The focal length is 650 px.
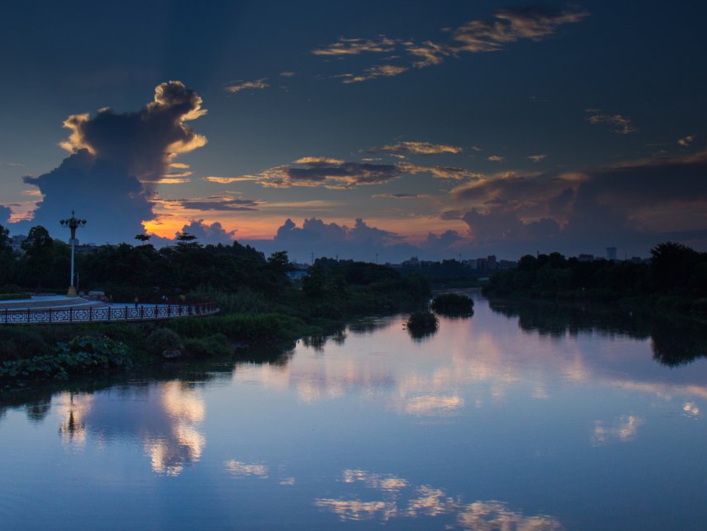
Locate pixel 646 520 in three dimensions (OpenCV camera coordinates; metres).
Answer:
(5.10, 4.45, 11.79)

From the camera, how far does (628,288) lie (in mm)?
82204

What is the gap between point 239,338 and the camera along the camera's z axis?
35199 mm

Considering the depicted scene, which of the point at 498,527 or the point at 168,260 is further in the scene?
the point at 168,260

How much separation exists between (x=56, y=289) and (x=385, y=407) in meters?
35.4

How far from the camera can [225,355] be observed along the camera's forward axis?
30442 mm

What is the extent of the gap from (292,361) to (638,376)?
15.1m

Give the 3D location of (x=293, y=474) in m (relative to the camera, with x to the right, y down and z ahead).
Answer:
(-1.27, 4.34, 13.48)

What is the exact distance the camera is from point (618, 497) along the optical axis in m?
12.9

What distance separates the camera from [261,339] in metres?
36.8

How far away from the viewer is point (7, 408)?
18296 mm

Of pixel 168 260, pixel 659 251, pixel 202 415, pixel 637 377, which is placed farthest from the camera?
pixel 659 251

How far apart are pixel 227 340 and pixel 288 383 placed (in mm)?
9607

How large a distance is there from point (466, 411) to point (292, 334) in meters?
21.8

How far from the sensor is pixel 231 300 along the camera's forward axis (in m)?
41.2

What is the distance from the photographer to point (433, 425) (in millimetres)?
18159

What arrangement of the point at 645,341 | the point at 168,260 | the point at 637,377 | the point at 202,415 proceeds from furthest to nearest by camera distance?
the point at 168,260 → the point at 645,341 → the point at 637,377 → the point at 202,415

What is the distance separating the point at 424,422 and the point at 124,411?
8642 millimetres

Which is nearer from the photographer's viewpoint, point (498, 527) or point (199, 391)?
point (498, 527)

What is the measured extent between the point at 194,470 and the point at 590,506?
25.4 ft

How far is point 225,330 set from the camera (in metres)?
34.0

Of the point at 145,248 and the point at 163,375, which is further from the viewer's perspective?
the point at 145,248

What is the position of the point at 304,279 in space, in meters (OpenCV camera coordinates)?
(-4.78, 1.34, 62.11)
